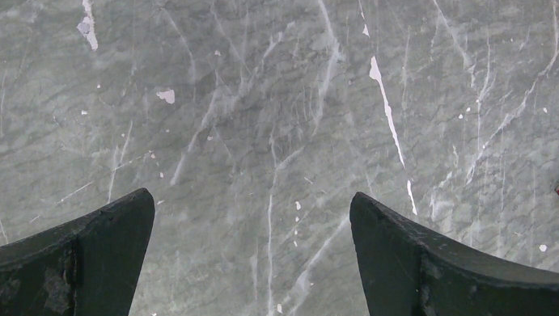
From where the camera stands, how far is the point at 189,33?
0.278 metres

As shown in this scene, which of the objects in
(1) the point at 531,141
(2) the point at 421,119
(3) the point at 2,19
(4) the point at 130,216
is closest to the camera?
(4) the point at 130,216

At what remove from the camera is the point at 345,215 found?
0.295 m

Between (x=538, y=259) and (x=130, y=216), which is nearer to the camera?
(x=130, y=216)

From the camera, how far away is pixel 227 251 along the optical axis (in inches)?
10.72

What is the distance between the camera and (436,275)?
77 mm

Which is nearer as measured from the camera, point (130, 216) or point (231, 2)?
point (130, 216)

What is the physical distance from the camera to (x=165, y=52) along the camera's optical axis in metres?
0.273

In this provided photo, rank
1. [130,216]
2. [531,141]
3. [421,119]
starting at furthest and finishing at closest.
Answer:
[531,141], [421,119], [130,216]

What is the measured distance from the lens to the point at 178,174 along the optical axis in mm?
268

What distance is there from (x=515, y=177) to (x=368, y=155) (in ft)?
0.488

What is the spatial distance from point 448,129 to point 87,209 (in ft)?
1.017

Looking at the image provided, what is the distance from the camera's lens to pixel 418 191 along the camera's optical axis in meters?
0.311

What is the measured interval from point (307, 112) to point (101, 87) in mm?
164

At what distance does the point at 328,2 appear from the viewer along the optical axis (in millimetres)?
306

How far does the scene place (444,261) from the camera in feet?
0.258

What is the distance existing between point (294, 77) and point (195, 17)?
95mm

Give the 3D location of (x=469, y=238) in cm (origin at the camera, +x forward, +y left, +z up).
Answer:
(31.8, -17.0, -7.2)

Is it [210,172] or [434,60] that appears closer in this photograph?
[210,172]

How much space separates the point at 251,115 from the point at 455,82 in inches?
7.62

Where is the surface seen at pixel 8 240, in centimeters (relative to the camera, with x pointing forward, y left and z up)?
(24.0, 19.5, -5.9)

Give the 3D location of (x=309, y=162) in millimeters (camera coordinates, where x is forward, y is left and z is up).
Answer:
(292, -24, -3)

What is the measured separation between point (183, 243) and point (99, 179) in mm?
80
